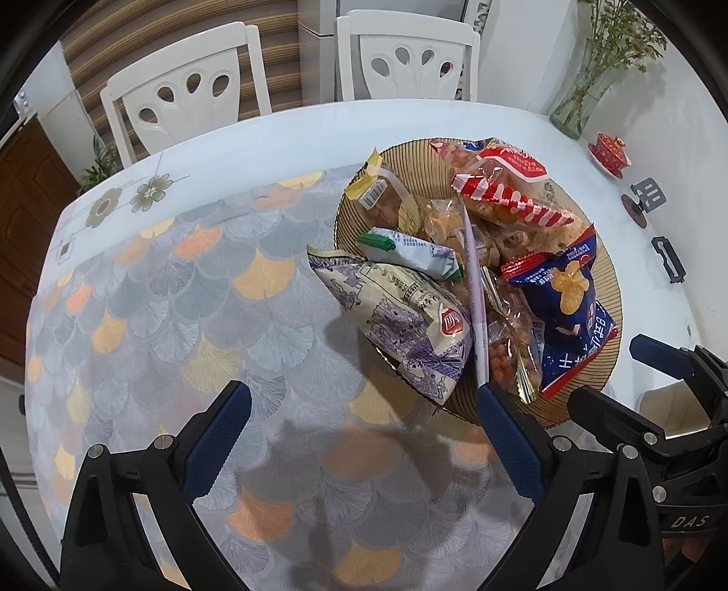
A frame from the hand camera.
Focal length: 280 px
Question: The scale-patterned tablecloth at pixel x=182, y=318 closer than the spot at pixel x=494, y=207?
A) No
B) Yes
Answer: A)

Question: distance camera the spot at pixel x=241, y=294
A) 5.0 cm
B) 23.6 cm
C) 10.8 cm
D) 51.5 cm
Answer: B)

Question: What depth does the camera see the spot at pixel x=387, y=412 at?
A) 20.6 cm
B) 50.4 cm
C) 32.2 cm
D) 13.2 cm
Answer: A)

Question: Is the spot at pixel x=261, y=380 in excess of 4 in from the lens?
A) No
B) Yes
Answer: B)

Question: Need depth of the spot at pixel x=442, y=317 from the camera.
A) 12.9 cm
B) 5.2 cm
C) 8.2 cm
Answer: A)

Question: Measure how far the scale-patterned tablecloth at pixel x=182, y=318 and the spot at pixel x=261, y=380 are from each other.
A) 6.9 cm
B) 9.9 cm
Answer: B)

